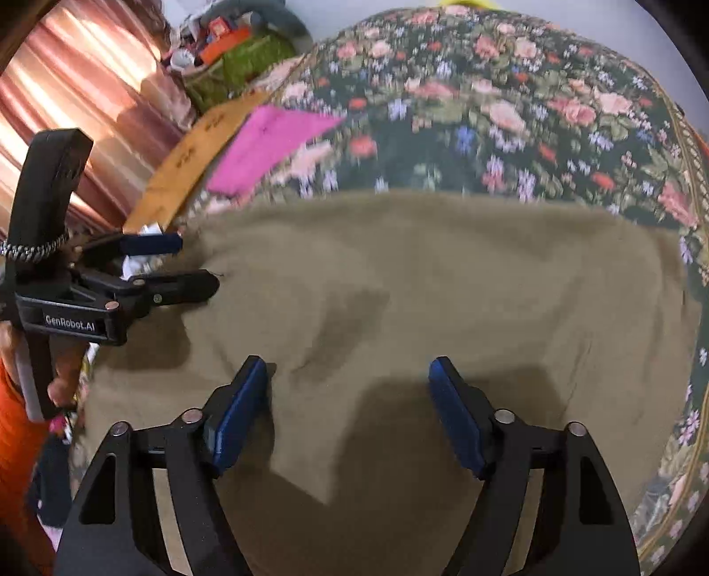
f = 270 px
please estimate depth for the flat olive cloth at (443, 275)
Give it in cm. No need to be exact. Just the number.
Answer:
13
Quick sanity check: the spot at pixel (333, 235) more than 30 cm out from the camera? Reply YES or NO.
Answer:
NO.
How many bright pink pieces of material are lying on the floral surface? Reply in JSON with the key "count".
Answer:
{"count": 1}
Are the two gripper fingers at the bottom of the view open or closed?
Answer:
Open, with a gap between them
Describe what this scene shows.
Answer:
A large olive-brown cloth lies over a dark green surface patterned with flowers, with black and blue gripper fingers reaching in from the bottom of the view. On the left, a person in an orange sleeve is holding another black gripper device. Behind it are a bright pink piece of material, a wooden board, a cluster of mixed items and a shiny pinkish curtain.
